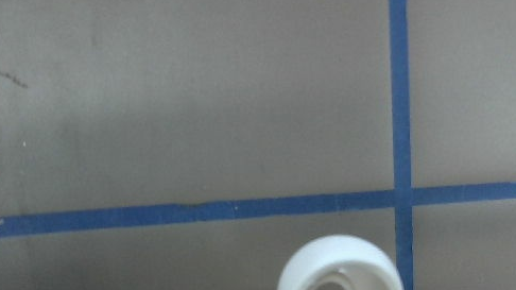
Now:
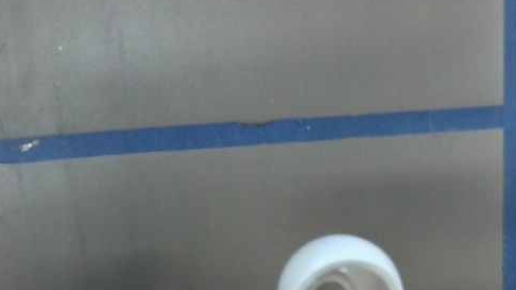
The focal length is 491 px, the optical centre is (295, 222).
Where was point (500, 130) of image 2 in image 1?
[392, 209]
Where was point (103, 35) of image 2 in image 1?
[62, 133]
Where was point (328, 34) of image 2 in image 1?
[252, 133]
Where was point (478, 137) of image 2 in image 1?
[374, 215]
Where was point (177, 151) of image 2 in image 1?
[125, 228]
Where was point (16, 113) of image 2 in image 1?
out of view
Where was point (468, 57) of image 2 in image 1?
[365, 152]
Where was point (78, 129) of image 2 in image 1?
[38, 210]
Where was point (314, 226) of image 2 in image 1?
[242, 289]
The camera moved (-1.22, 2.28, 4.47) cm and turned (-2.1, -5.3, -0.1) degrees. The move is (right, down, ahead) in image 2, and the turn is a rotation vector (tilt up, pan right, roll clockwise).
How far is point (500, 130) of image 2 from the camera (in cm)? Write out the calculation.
Same point in image 1: (392, 209)
Lens distortion: small
With the camera's turn undone = (392, 209) rotated by (2.1, 5.3, 0.1) degrees = (440, 191)
Shift in y = 191 − 130 = 61 px
Pixels from centre = 191 − 222 = -31 px
Depth = (focal length × move down − pixels from centre × move ahead) / shift = (491 × 2.28 − (-31) × 4.47) / 61 = (1119.48 − (-138.57)) / 61 = 1258.05 / 61 = 20.6 cm
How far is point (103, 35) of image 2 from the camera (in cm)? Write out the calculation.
Same point in image 1: (62, 133)
Lens distortion: small
With the camera's turn undone = (62, 133) rotated by (2.1, 5.3, 0.1) degrees = (114, 118)
Shift in y = 118 − 35 = 83 px
Pixels from centre = 118 − 222 = -104 px
Depth = (focal length × move down − pixels from centre × move ahead) / shift = (491 × 2.28 − (-104) × 4.47) / 83 = (1119.48 − (-464.88)) / 83 = 1584.36 / 83 = 19.1 cm
